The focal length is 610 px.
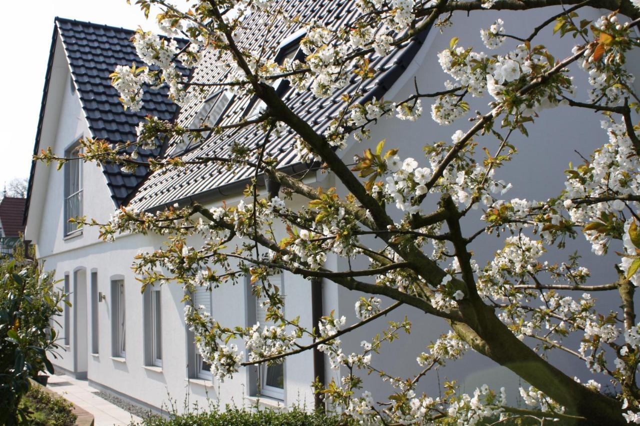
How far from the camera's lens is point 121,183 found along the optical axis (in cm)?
1146

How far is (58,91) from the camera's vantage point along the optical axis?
15016mm

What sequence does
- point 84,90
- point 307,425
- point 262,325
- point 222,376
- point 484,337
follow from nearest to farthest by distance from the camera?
point 484,337, point 222,376, point 307,425, point 262,325, point 84,90

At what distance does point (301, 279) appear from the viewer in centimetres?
639

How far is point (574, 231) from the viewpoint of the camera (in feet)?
8.70

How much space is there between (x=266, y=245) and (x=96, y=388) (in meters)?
10.5

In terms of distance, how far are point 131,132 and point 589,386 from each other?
1061cm

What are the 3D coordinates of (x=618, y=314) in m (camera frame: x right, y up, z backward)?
(3.54, -1.20, -7.22)

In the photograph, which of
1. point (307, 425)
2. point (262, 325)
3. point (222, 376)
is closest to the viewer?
point (222, 376)

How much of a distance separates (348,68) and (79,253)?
12.2 m

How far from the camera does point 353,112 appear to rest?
3.59 m

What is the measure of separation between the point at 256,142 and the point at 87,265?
24.9 ft

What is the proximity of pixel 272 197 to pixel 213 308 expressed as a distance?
11.6 ft

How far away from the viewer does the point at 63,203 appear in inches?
603

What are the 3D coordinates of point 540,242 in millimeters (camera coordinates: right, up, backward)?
(1491, -203, -4109)

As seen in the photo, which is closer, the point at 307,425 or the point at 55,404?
the point at 307,425

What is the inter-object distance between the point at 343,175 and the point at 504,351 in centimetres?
112

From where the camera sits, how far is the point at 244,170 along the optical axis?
705 centimetres

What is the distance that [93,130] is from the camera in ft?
40.3

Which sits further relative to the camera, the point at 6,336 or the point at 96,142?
the point at 6,336

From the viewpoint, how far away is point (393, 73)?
6.28 meters

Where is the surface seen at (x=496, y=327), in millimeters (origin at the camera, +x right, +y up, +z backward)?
(816, -533, -2818)
